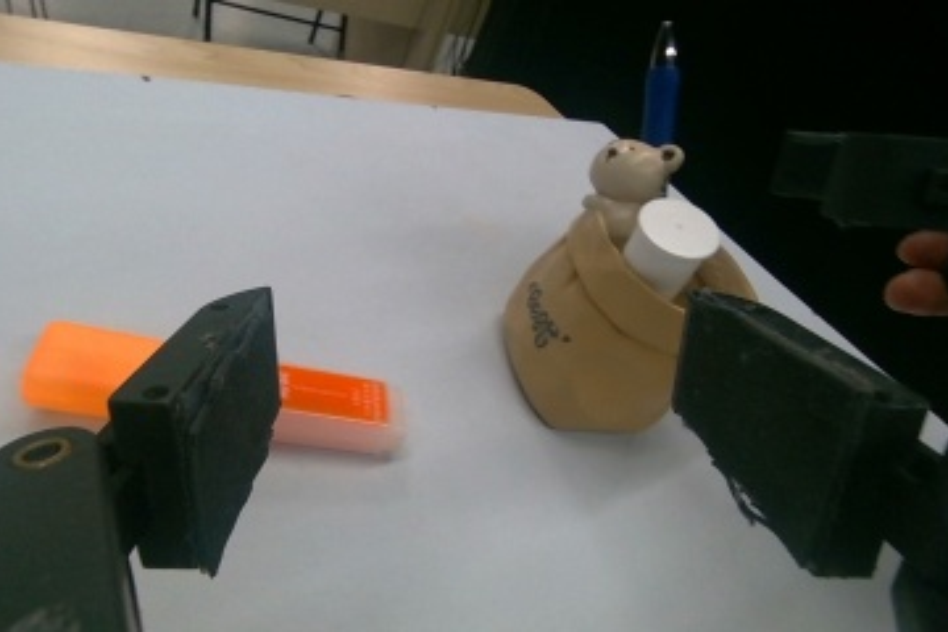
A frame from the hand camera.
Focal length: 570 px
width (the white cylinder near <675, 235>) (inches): 1.0
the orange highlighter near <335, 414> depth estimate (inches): 7.3
